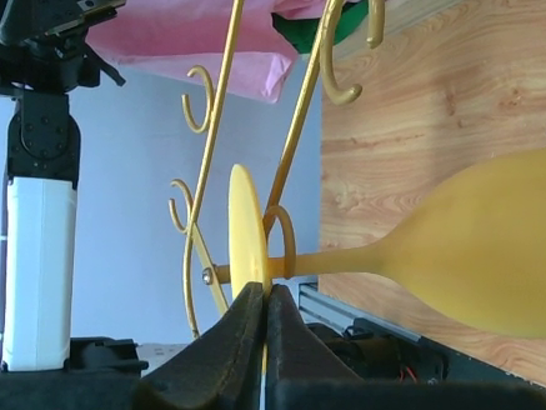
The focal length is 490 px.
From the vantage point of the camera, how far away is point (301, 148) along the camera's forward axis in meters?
0.92

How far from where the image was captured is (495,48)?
19.54 inches

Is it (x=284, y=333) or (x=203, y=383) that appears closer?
(x=203, y=383)

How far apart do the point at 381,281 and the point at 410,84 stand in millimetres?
270

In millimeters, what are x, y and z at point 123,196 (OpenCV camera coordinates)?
(-245, -12, 805)

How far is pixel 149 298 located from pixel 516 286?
29.26 inches

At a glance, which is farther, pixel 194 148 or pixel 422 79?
pixel 194 148

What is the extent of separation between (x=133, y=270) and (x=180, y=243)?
9.1cm

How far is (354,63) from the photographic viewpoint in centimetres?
75.0

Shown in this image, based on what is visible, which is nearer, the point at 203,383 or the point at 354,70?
the point at 203,383

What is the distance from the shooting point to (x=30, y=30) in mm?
327

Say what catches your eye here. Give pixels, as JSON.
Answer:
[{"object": "wine glass", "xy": [542, 244]}]

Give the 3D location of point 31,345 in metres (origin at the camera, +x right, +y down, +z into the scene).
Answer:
(-0.220, 0.128, 0.441)

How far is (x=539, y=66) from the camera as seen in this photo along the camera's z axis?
449mm

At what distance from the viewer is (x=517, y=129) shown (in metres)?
0.47

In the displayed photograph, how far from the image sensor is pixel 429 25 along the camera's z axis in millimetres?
591

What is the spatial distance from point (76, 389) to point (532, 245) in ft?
0.51

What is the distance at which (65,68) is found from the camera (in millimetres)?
430
